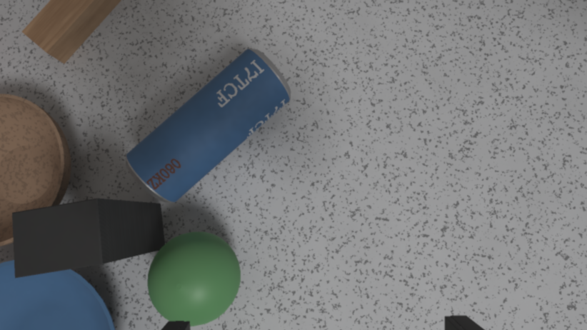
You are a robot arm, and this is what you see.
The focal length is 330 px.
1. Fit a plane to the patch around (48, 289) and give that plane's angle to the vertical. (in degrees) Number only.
63
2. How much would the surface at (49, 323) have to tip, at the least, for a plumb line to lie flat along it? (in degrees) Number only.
90
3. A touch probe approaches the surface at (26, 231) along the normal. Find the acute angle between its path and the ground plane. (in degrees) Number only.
90
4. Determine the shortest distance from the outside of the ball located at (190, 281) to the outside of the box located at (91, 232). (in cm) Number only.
0.8
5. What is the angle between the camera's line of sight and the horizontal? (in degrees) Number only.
81
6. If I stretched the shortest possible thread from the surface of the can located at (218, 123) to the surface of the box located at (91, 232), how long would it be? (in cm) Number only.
1.1
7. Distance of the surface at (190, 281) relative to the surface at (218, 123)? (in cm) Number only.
11.2
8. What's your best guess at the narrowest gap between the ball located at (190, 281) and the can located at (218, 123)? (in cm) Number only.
2.7
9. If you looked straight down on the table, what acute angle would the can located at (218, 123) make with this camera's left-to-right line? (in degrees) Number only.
42
